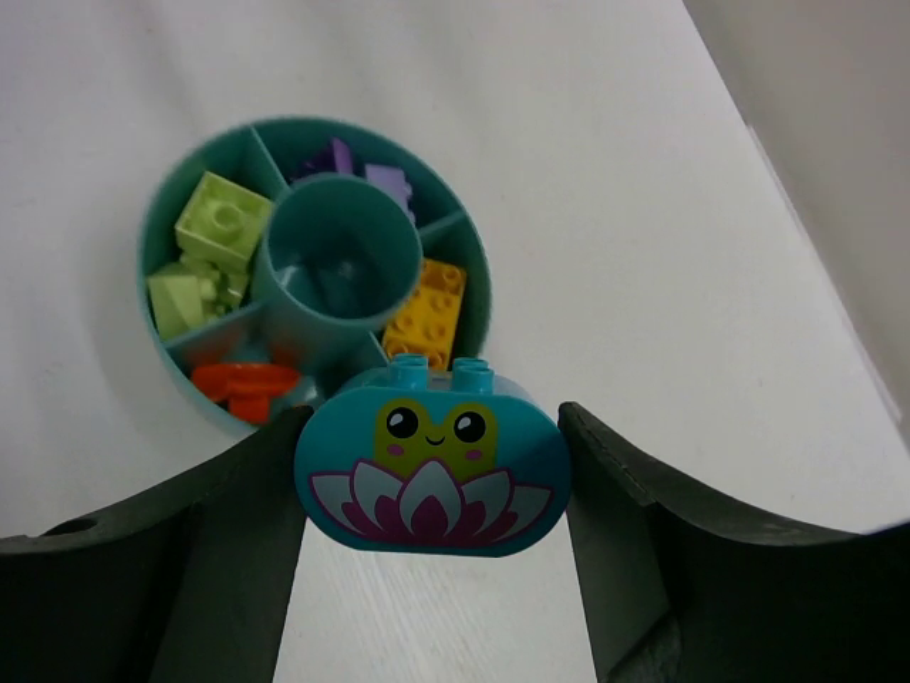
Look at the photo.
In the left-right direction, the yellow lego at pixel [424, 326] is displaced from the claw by 0.4 inches left.
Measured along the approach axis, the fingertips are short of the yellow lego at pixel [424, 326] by 3.8 inches.
